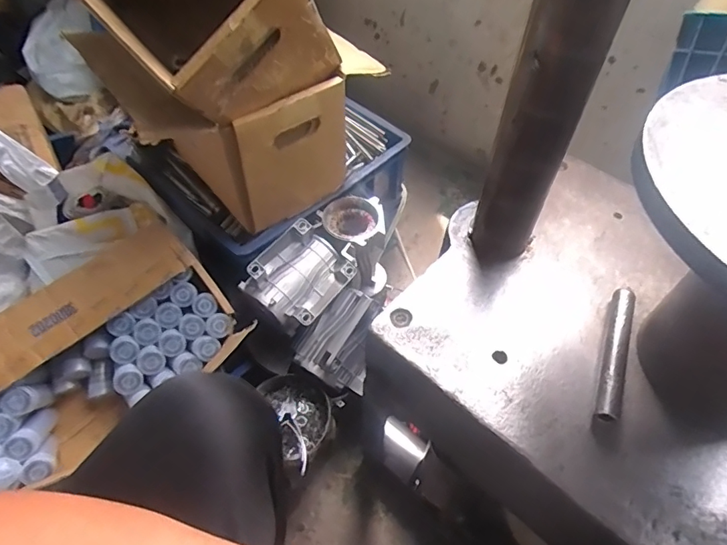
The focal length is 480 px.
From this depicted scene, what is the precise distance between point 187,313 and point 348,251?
25.5cm

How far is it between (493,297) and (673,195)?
0.741 ft

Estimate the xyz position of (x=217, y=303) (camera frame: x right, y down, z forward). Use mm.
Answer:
(-216, 46, 716)

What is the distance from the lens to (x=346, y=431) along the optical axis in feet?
2.777

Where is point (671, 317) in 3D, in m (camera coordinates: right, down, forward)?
(0.272, 0.039, 0.413)

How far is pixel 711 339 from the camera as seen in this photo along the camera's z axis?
0.364 meters

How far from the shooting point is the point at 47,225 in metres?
0.840

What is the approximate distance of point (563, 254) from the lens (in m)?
0.529

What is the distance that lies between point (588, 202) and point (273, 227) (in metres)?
0.455

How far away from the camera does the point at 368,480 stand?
2.623 feet

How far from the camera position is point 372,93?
1299 millimetres

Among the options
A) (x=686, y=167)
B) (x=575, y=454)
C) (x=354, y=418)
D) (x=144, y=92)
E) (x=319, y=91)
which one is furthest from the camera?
(x=354, y=418)

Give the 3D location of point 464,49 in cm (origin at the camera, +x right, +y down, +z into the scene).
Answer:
(23.8, -52.5, 109.9)

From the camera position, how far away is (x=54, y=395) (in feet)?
2.303

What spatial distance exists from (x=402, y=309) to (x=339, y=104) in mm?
350

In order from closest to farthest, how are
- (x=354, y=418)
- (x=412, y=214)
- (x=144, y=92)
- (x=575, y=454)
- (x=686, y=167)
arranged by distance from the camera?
(x=686, y=167) < (x=575, y=454) < (x=144, y=92) < (x=354, y=418) < (x=412, y=214)

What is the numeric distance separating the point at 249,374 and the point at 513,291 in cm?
47.6

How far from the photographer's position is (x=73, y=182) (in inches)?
32.26

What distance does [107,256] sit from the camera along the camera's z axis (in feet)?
2.238

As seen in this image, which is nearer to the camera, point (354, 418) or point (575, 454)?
point (575, 454)

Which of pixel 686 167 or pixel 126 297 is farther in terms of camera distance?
pixel 126 297

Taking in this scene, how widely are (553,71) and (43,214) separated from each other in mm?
835

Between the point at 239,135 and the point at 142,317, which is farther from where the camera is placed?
the point at 142,317
